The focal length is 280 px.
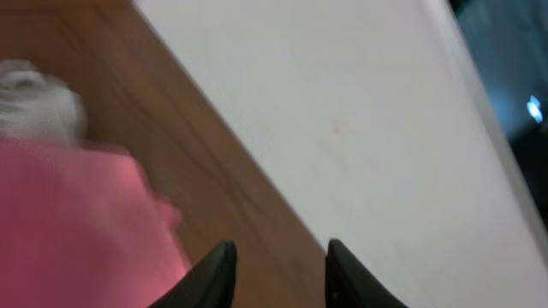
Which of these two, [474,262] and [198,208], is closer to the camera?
[198,208]

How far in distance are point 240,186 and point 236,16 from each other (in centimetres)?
27.3

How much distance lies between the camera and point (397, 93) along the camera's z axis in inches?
16.88

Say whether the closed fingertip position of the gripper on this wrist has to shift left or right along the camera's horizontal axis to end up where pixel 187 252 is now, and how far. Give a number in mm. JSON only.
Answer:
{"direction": "left", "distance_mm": 109}

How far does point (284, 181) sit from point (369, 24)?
0.317 m

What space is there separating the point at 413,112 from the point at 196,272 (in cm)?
44.8

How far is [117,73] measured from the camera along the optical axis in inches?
14.45

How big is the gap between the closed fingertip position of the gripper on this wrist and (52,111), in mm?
225

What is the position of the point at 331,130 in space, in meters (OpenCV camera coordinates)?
(0.097, -0.043, 0.485)

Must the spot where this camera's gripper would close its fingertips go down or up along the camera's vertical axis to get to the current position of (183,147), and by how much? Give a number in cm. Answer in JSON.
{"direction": "up", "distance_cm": 4.4}

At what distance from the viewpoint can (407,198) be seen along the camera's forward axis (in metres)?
0.515

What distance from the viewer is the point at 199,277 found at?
0.067 meters

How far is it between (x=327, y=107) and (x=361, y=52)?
100 millimetres

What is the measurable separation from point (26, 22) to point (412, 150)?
0.543m

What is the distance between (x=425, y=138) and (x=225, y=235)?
0.352 meters

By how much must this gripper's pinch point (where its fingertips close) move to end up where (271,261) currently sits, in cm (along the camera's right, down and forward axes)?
(-0.8, 14.4, 36.8)

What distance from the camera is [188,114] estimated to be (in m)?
0.445

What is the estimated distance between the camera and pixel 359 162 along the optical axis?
504 mm

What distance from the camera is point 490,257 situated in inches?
20.99

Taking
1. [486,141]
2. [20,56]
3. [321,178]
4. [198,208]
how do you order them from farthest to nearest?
[321,178] > [486,141] > [198,208] > [20,56]

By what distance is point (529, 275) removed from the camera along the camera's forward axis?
20.91 inches

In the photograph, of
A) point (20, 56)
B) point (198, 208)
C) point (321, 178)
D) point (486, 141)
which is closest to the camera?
point (20, 56)

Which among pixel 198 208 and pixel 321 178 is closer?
pixel 198 208

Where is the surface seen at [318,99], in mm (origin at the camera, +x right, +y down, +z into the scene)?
(70, -92, 464)

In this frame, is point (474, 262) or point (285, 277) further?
point (474, 262)

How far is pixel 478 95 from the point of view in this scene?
1.355 ft

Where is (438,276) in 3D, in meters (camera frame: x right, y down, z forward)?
(0.347, 0.261, 0.589)
